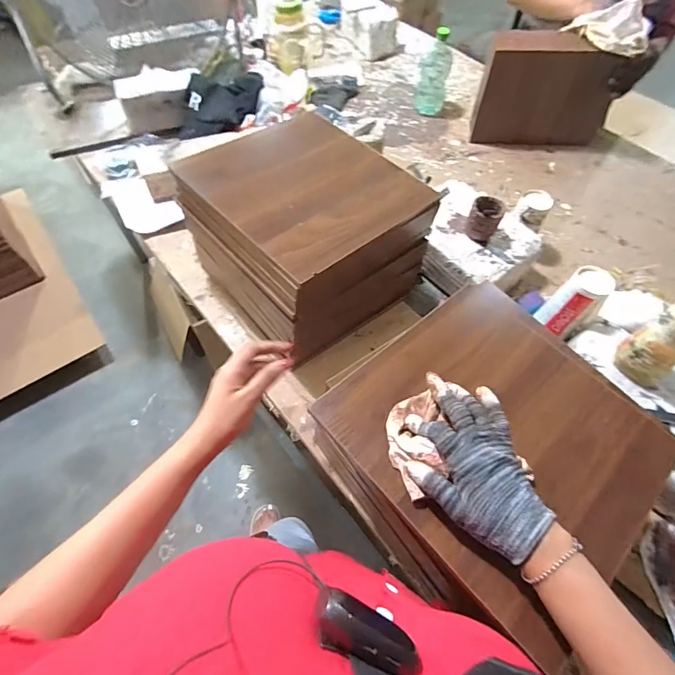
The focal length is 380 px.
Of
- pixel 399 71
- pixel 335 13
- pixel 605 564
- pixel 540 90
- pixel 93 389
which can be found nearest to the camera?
pixel 605 564

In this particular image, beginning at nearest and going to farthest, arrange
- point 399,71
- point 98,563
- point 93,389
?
point 98,563, point 399,71, point 93,389

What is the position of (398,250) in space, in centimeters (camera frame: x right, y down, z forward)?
(10.8, -15.2, 67.2)

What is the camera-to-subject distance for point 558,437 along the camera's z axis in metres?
0.448

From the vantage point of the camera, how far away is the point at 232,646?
186mm

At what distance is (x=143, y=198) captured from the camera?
0.946m

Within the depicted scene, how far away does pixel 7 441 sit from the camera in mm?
1588

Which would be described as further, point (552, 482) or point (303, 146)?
point (303, 146)

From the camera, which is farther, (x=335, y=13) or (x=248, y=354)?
(x=335, y=13)

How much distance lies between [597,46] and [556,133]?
232 millimetres

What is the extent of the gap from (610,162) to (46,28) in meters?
1.567

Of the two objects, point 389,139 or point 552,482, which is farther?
point 389,139

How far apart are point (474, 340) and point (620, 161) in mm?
972

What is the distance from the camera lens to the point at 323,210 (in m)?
0.600

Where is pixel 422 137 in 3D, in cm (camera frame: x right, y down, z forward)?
(24.9, -58.4, 113.0)

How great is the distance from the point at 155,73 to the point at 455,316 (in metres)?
1.116

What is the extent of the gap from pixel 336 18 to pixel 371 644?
1.944 m

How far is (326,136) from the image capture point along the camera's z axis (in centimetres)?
75.3

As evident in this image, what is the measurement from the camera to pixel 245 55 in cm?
119.5

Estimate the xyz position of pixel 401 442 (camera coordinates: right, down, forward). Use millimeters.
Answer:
(70, 114, 409)

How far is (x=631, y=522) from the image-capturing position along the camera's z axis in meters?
0.397

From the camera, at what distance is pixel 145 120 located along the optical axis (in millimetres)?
1053

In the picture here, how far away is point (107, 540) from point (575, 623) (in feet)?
1.332
